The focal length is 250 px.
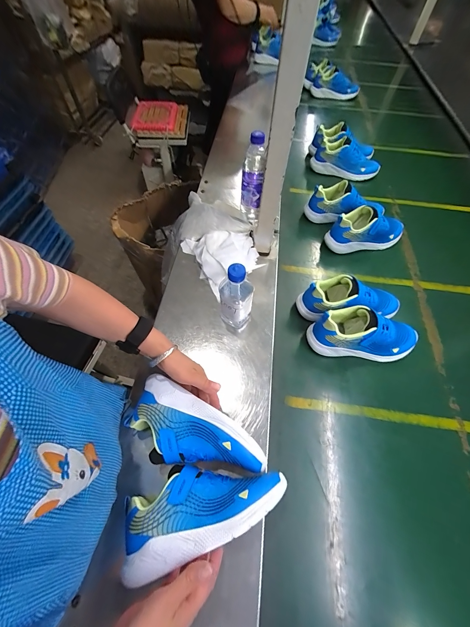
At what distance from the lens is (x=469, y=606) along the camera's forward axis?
14.58 inches

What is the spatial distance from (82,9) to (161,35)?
655mm

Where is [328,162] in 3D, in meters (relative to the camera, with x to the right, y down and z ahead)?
(0.323, -0.521, 0.879)

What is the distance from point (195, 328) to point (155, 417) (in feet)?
0.71

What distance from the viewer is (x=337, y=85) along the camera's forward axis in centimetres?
113.9

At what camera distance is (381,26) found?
5.180 feet

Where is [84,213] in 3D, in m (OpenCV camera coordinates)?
(-1.032, -0.684, 1.744)

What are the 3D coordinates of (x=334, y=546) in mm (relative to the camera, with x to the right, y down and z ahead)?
(159, 371, 405)

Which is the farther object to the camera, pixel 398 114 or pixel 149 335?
pixel 398 114

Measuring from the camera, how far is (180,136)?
1.39 m

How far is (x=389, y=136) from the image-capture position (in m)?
1.16

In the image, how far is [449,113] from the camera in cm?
104.9

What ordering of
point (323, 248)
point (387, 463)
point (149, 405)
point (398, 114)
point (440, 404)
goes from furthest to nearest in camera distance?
1. point (398, 114)
2. point (323, 248)
3. point (440, 404)
4. point (387, 463)
5. point (149, 405)

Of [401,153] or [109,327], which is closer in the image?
[109,327]

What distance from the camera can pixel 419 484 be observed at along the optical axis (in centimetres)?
44.7

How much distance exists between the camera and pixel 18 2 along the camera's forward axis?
51.29 inches

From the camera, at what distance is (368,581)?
38.5cm

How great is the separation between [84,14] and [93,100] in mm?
489

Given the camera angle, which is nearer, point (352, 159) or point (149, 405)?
point (149, 405)

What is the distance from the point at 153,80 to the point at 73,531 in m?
2.32

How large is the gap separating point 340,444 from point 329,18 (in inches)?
88.84

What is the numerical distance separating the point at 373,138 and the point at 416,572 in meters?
1.46

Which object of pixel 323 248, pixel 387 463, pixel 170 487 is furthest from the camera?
pixel 323 248
